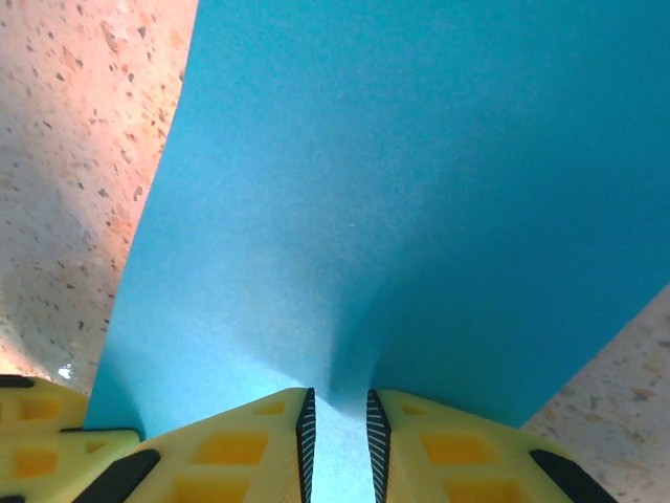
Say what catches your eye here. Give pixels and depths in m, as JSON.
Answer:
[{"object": "sheet", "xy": [345, 210], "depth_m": 0.081}]

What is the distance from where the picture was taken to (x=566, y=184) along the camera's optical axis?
0.063 m

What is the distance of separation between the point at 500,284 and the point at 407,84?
3.8 centimetres

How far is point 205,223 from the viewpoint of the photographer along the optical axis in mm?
96

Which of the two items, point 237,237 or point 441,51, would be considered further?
point 237,237

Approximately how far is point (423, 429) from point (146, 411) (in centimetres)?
9.7

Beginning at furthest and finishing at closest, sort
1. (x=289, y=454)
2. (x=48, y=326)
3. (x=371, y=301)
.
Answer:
(x=48, y=326) > (x=371, y=301) > (x=289, y=454)

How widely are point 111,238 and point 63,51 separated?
0.157 feet

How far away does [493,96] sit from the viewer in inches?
2.51

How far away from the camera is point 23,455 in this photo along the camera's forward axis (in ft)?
0.356

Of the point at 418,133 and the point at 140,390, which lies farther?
the point at 140,390

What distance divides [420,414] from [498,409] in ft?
0.057

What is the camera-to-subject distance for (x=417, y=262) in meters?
0.078

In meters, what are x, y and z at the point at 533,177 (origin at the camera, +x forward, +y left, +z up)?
(0.065, -0.031, 0.012)

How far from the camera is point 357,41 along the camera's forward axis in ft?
0.227

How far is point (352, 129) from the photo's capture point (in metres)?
0.075

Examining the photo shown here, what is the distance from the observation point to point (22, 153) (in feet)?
0.392

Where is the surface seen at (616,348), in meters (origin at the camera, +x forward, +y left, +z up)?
(0.068, -0.047, -0.016)
